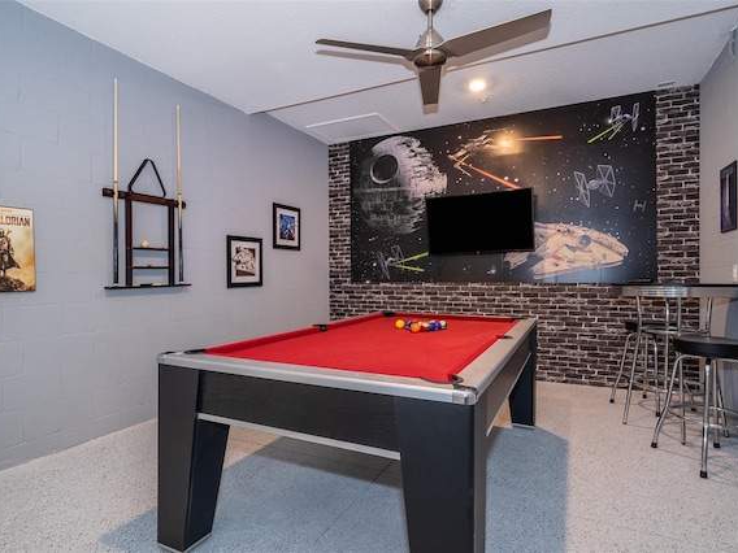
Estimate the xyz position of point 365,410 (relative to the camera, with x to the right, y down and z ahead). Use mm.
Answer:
(-12, 452, 1463)

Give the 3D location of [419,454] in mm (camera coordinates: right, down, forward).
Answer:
(155, 558, 1365)

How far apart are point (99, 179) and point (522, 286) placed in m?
4.10

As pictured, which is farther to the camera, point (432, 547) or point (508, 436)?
point (508, 436)

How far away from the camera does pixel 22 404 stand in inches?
105

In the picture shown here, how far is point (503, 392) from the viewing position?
195cm

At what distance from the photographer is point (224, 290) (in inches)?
167

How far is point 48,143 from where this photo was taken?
2.80 metres

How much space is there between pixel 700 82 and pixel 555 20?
209cm

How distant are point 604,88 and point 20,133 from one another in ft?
15.7

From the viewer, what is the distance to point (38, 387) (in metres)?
2.74

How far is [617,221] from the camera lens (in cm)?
444

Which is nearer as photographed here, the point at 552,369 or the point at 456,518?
the point at 456,518

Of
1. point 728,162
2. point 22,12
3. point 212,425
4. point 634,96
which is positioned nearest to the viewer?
point 212,425

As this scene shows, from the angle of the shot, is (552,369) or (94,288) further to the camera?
(552,369)

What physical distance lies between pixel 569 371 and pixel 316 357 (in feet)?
11.9

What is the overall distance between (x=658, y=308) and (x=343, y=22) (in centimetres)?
387

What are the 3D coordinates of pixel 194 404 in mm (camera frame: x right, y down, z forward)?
(-703, 514, 1733)

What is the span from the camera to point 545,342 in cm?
475

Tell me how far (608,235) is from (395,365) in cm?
364

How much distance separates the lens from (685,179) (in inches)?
165

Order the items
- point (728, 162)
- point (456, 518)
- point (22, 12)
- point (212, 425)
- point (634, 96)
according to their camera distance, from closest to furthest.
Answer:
point (456, 518) < point (212, 425) < point (22, 12) < point (728, 162) < point (634, 96)

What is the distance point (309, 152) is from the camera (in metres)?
5.53
